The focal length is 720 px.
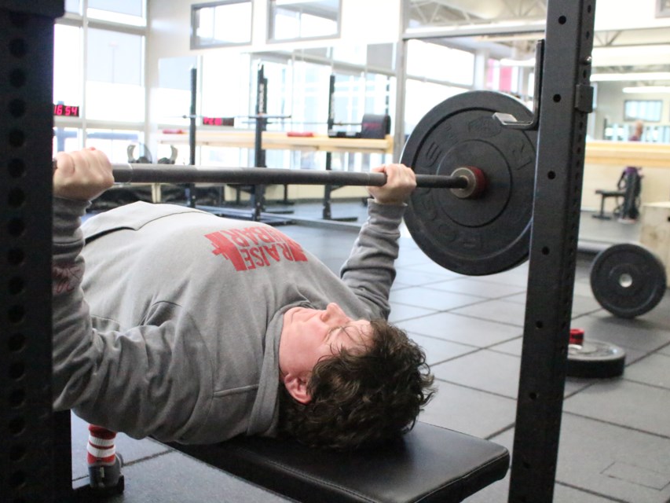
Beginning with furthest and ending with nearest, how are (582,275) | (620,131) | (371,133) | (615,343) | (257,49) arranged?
(620,131), (257,49), (371,133), (582,275), (615,343)

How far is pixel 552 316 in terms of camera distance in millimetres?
1215

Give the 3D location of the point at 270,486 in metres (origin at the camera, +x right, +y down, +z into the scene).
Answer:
(-0.10, 0.36, 1.12)

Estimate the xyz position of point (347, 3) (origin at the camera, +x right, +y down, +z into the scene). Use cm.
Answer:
(13, -250, 729)

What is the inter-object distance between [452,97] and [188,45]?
25.9 ft

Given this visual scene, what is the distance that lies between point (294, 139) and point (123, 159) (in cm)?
338

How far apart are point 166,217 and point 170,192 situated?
717cm

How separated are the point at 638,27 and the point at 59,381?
566 cm

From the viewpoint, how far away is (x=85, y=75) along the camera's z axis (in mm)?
8875

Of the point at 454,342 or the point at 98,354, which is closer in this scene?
the point at 98,354

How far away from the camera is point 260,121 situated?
20.6 feet

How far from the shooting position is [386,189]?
161 centimetres

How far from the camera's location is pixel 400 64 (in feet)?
22.5

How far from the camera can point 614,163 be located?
5.09m

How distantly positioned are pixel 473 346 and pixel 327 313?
2017 millimetres

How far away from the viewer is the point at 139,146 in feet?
31.4

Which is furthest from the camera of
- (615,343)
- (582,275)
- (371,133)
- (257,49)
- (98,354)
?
(257,49)

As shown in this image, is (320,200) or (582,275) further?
(320,200)

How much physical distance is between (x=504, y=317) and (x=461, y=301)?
41 centimetres

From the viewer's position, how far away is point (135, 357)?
1094 mm

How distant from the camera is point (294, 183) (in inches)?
53.2

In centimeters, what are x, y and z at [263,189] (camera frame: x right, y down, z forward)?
(-82, -71, 828)

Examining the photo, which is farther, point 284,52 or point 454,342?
point 284,52
